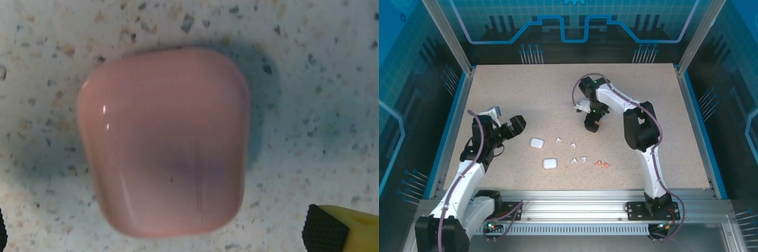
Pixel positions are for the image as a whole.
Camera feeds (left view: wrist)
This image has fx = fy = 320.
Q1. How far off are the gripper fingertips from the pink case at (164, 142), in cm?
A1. 2.8

